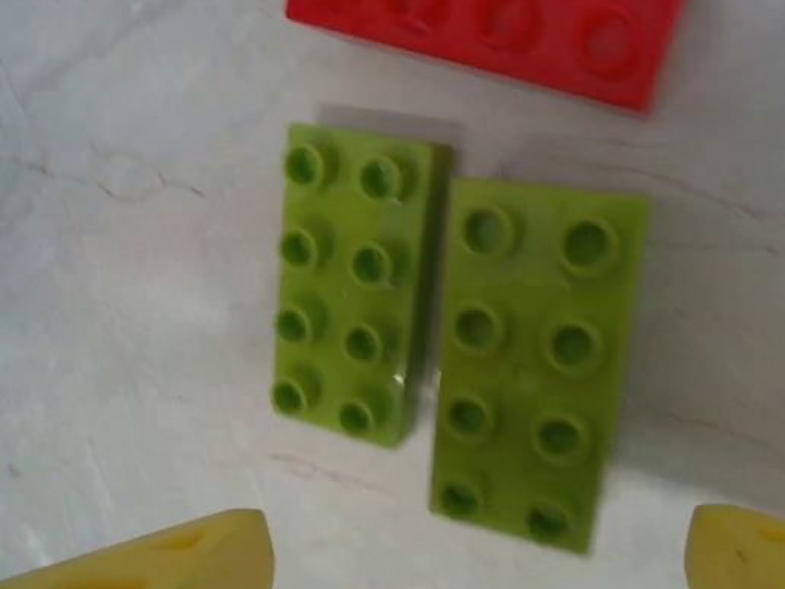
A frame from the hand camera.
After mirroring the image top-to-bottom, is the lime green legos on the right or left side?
Right.
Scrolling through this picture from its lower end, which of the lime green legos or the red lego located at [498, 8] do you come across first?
The lime green legos.
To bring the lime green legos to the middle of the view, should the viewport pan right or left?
Right.
